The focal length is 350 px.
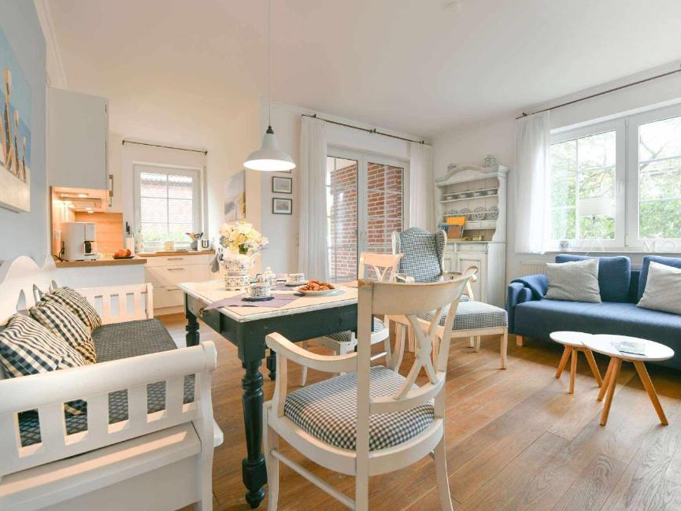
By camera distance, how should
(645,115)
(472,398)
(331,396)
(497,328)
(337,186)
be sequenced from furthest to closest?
(337,186) → (645,115) → (497,328) → (472,398) → (331,396)

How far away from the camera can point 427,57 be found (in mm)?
3084

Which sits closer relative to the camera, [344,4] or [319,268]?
[344,4]

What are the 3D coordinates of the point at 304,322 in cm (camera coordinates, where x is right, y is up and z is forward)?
(-15, -29, 153)

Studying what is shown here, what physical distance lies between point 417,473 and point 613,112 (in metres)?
3.98

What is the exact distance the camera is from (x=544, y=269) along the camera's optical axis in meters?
3.92

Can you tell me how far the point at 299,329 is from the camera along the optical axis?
4.96ft

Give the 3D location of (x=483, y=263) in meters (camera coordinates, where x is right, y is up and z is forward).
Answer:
(1.77, -0.10, 4.12)

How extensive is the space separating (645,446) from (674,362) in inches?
43.5

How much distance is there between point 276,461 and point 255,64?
10.8ft

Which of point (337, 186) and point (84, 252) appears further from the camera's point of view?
point (337, 186)

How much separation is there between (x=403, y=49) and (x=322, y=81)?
3.18ft

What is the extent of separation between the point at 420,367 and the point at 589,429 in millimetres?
1427

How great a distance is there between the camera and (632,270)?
10.3 ft

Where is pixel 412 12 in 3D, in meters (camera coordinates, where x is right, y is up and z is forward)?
(0.53, 1.76, 2.47)

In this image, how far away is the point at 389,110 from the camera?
4.37 m

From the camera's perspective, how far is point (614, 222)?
3.52 metres

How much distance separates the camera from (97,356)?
5.52 feet

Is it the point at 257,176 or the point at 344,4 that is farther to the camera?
the point at 257,176

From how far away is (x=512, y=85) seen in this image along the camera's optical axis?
11.7ft

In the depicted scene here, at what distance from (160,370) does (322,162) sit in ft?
12.3

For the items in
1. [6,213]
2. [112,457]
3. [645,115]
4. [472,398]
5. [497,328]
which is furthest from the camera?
[645,115]

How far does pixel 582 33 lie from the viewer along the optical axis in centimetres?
262
